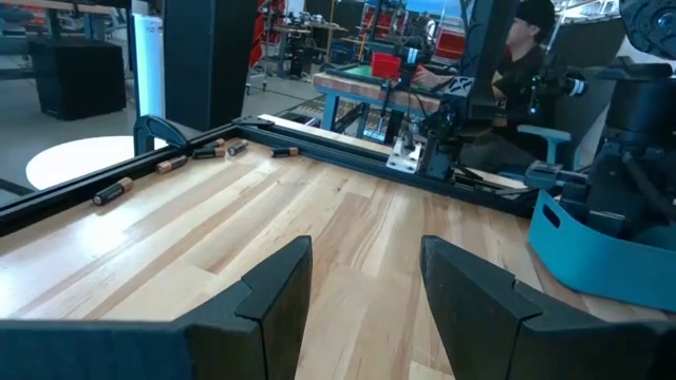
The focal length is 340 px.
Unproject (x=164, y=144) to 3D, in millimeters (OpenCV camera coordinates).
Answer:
(-266, -74, 514)

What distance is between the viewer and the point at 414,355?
10.44 inches

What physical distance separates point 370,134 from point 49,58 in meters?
2.54

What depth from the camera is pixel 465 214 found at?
509 millimetres

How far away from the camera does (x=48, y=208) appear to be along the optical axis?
33.0 centimetres

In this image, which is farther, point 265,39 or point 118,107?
point 265,39

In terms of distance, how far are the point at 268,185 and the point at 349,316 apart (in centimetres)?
24.8

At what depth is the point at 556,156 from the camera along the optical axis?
1.64 metres

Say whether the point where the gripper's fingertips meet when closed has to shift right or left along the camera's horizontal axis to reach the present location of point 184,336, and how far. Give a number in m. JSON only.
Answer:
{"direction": "left", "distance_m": 0.026}

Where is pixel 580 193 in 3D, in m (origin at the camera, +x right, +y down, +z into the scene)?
(0.276, 0.001, 0.389)

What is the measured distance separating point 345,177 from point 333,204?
0.326 ft

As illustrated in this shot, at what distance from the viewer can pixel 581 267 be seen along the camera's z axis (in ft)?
1.20

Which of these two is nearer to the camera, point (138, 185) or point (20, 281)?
point (20, 281)

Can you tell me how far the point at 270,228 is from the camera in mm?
385

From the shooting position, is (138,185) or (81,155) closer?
(138,185)

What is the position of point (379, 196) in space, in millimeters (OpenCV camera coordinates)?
(59, 6, 510)

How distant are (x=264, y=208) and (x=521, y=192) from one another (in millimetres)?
401

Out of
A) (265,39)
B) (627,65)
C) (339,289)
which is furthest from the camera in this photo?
(265,39)

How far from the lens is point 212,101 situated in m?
2.88

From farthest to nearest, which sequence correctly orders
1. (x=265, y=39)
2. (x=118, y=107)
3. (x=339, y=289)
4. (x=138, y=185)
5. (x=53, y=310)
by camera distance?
1. (x=265, y=39)
2. (x=118, y=107)
3. (x=138, y=185)
4. (x=339, y=289)
5. (x=53, y=310)

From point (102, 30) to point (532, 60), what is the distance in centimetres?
374.0

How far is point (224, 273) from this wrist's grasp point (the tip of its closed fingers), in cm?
23.5

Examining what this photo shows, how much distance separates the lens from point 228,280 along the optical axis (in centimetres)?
30.1

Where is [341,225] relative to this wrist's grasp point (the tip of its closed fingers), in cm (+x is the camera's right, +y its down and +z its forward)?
(-0.8, 2.1, 31.0)

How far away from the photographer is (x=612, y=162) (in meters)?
0.36

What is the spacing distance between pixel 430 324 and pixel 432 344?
22mm

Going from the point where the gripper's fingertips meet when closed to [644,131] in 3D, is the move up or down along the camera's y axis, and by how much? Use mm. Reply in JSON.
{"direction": "up", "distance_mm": 80}
